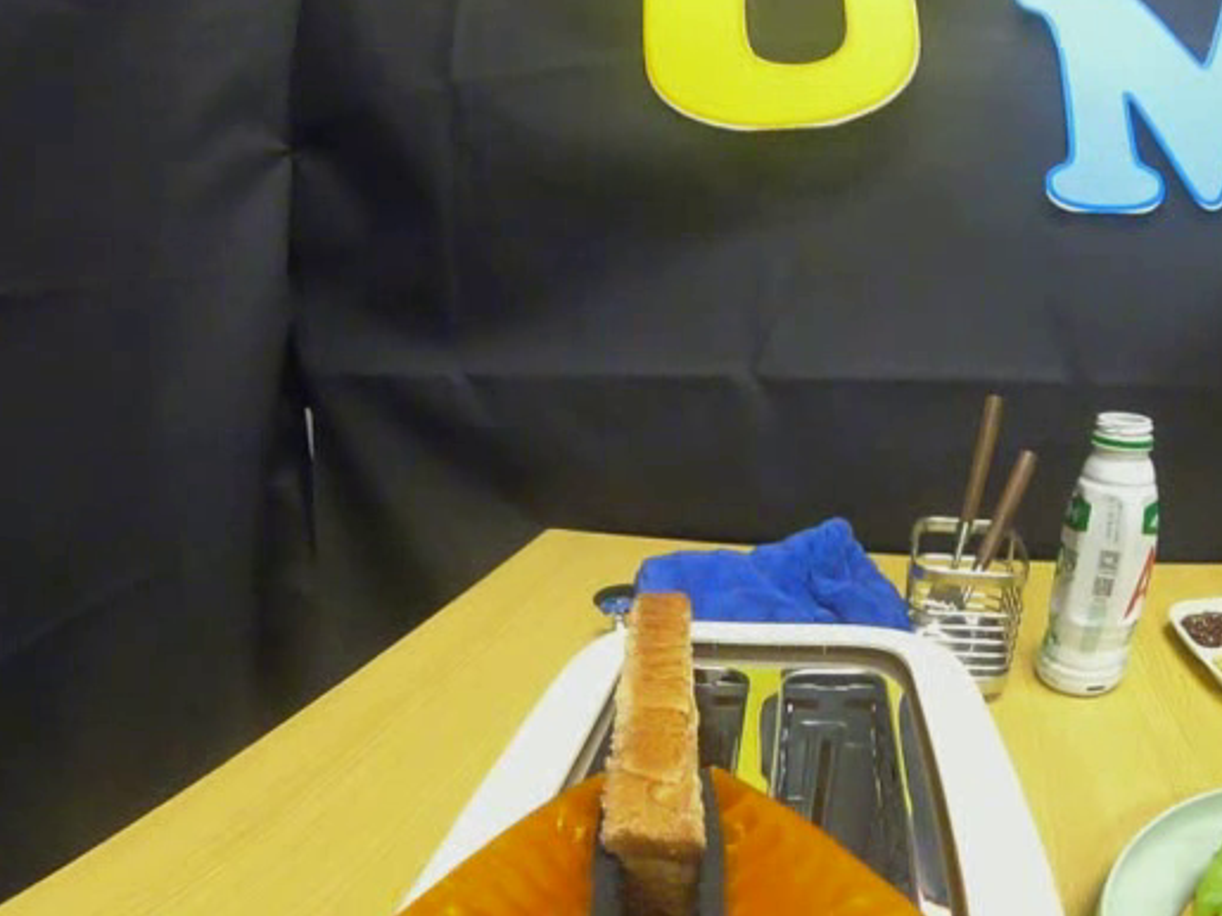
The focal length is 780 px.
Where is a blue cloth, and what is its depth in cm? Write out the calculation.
Pixel: (805, 580)
Endpoints: (645, 563), (882, 573)
Span in pixels = √((882 - 645)² + (573 - 563)²) = 237 px
True span ≈ 16.9 cm
Distance = focal length · true span / span in pixels = 780 · 16.9 / 237 = 55.6 cm
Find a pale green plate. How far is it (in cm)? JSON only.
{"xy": [1166, 857], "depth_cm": 27.3}
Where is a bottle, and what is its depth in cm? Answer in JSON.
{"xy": [1111, 509], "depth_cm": 42.6}
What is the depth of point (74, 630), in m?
0.646
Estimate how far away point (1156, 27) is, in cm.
52.7
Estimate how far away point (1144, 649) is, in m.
0.512
